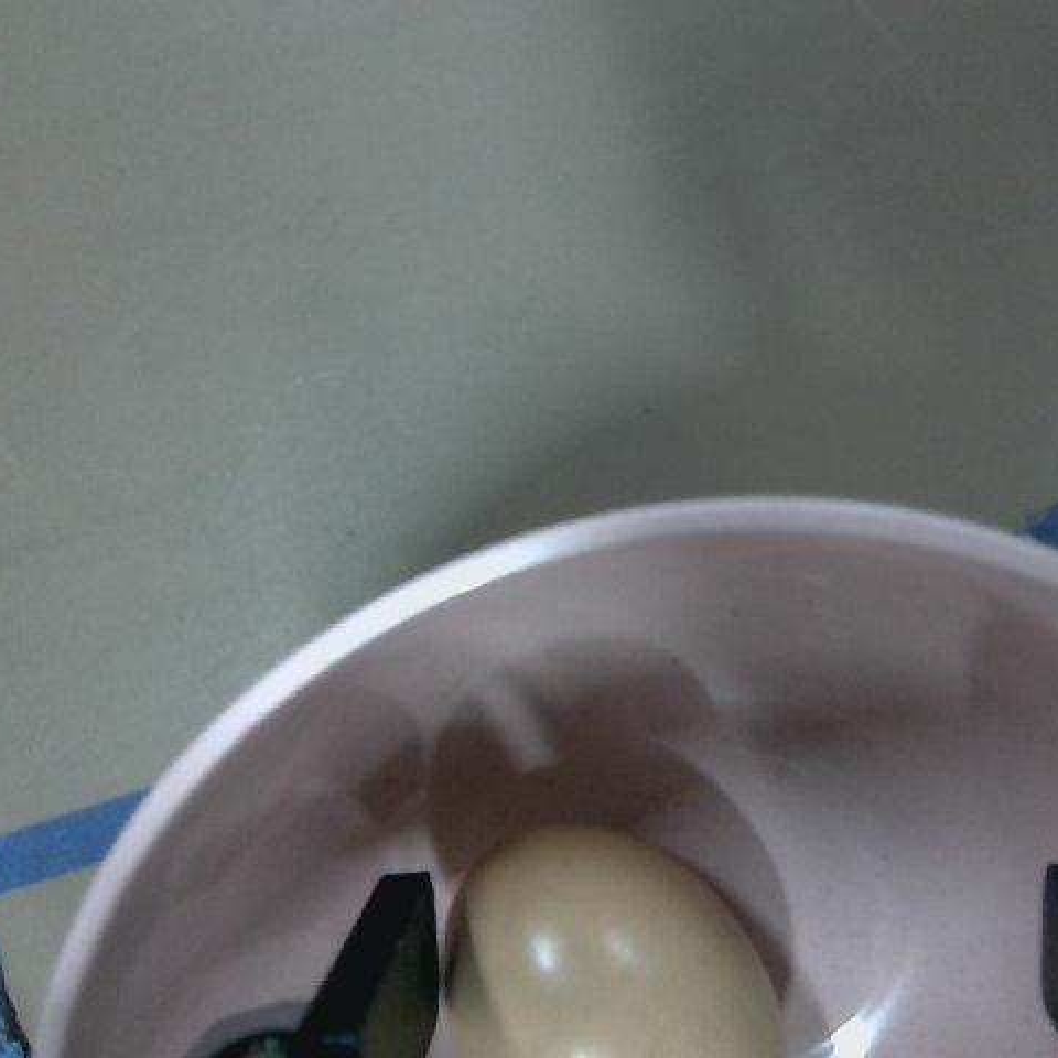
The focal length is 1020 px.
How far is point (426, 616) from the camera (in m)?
0.16
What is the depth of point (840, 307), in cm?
16.3
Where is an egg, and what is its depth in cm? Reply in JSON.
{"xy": [616, 946], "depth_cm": 13.9}
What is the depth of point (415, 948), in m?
0.14
